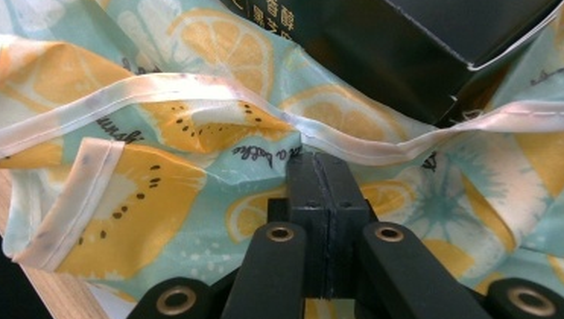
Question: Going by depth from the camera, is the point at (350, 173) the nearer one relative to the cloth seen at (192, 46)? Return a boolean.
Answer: true

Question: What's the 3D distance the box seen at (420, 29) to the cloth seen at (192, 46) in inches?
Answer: about 3.3 inches

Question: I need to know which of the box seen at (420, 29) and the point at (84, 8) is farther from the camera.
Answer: the point at (84, 8)

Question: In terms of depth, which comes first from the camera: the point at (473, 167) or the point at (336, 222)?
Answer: the point at (336, 222)

